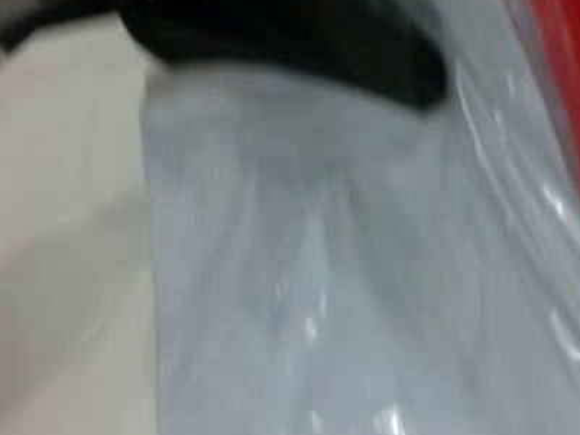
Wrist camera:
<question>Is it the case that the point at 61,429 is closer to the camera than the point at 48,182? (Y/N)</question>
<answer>Y</answer>
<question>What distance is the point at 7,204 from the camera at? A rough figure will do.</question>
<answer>around 0.44 metres</answer>
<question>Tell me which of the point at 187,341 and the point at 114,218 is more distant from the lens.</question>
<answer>the point at 114,218</answer>
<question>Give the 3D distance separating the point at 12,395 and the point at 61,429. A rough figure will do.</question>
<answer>around 0.04 metres</answer>
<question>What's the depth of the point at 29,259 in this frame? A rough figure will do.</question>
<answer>around 0.41 metres</answer>
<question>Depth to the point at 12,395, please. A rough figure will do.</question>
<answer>around 0.36 metres</answer>
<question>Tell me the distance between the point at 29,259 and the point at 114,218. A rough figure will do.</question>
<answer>around 0.05 metres</answer>
